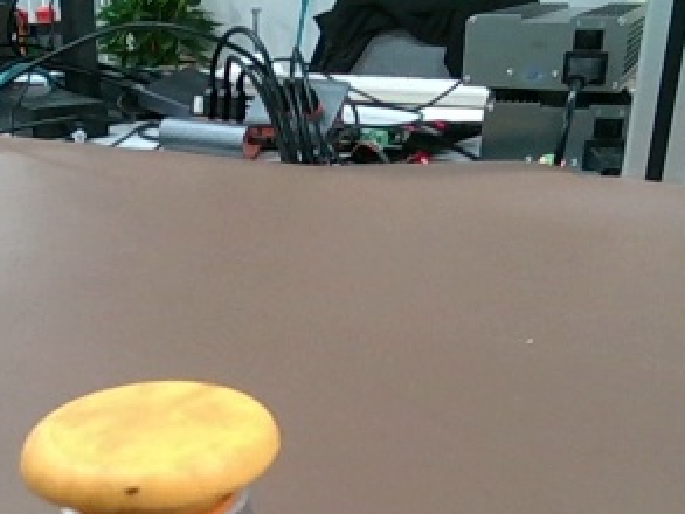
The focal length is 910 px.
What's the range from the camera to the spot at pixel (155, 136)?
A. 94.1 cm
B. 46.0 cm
A

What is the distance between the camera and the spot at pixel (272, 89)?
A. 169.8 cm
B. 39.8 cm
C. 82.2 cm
C

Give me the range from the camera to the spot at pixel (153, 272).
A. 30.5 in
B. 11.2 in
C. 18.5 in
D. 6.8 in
C

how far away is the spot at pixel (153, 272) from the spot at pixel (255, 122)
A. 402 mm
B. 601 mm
A

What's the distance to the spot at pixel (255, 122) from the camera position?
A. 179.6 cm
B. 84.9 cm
B

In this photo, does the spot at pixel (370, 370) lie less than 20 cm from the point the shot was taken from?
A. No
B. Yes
A

